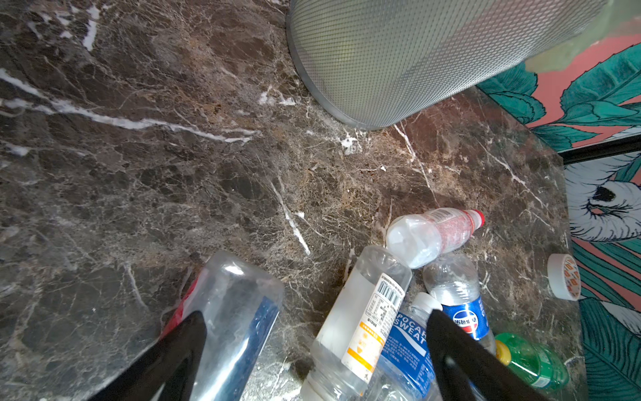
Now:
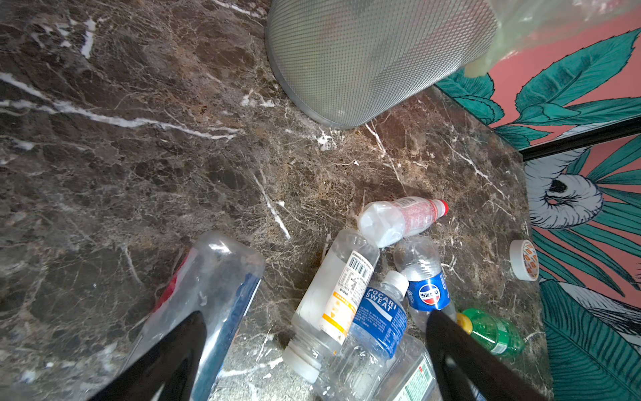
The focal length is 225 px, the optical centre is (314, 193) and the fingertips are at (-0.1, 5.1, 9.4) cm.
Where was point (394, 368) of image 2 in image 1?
out of view
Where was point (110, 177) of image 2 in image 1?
[112, 187]
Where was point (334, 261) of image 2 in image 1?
[359, 282]
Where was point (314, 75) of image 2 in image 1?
[341, 70]
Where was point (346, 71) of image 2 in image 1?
[378, 65]
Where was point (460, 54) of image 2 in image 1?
[532, 41]
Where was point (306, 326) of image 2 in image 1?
[328, 356]
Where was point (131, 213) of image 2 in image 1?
[135, 227]
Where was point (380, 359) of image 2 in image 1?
[411, 399]
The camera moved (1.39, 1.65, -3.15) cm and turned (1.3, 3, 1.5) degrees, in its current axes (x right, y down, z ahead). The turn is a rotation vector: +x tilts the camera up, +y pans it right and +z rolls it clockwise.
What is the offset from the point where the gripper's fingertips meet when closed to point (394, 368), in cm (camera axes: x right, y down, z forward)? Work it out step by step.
Same point in image 1: out of view, so can't triangulate
Estimated depth ~ 26.3 cm
Right of the camera ~ 9.4 cm
Down from the camera ~ 19.1 cm
From the fingertips = (right, down, depth) - fingertips = (9.4, 19.1, 26.3) - (-0.1, 5.1, 9.4) = (9.5, 14.0, 16.9) cm
Is that point where the fingertips would close? no
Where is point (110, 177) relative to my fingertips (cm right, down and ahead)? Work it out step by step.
Same point in image 1: (112, 187)
Lens distortion: small, but non-square pixels can throw off triangulation
Estimated depth ~ 20.4 cm
Right of the camera ~ -18.6 cm
Down from the camera ~ -1.3 cm
From the fingertips = (right, down, depth) - fingertips = (-18.6, -1.3, 20.4) - (-0.1, 5.1, 9.4) = (-18.5, -6.4, 11.0) cm
Is that point where the fingertips would close? no
